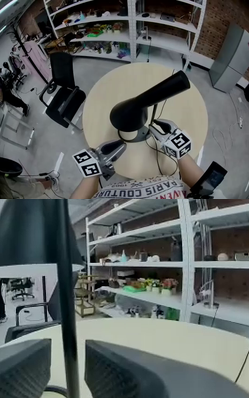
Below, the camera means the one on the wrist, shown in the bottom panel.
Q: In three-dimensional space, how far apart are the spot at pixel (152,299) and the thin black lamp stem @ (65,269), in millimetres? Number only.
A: 1722
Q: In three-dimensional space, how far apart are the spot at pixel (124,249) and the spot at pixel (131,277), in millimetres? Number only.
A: 615
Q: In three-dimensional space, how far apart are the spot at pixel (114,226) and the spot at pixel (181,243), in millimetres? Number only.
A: 1091
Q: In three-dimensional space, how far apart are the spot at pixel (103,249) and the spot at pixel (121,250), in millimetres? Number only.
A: 526
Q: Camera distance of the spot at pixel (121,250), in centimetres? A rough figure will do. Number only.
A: 289
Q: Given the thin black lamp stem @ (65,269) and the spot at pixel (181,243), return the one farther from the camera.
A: spot at pixel (181,243)
